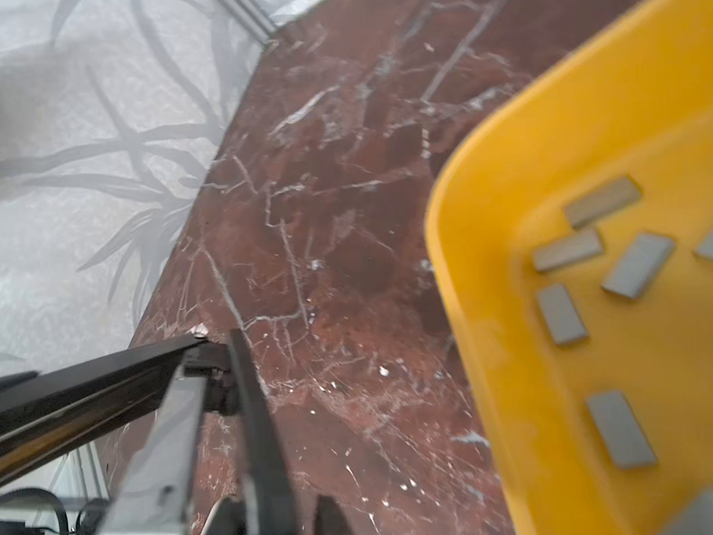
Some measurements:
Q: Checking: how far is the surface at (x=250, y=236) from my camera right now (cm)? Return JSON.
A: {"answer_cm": 44.5}
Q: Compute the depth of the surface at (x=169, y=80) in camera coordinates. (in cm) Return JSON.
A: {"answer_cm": 62.3}
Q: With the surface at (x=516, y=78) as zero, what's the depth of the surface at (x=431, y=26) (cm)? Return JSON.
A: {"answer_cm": 8.5}
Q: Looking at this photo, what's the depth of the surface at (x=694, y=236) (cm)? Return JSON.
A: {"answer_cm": 19.4}
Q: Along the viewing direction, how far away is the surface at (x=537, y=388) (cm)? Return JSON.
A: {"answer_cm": 18.3}
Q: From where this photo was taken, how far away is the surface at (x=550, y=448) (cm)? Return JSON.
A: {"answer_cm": 16.2}
